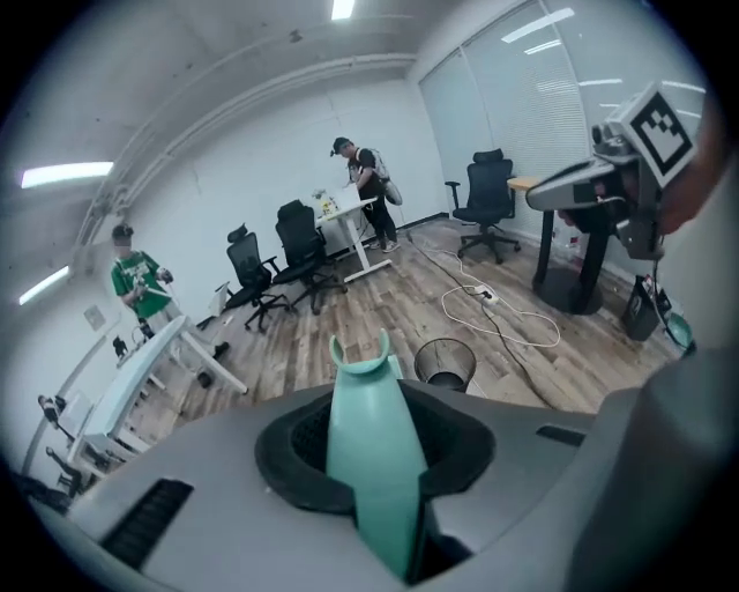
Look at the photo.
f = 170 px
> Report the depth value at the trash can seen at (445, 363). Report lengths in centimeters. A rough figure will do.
The camera is 83 centimeters from the trash can seen at (445, 363).
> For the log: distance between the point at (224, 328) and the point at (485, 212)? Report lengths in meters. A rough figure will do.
Just about 3.69 meters.
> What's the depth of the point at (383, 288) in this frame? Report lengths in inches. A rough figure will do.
Close to 66 inches.
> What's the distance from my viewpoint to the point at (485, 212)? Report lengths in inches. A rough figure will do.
Close to 53 inches.
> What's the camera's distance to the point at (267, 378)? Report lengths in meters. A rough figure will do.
Approximately 1.18 meters.
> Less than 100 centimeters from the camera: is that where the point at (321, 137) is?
No
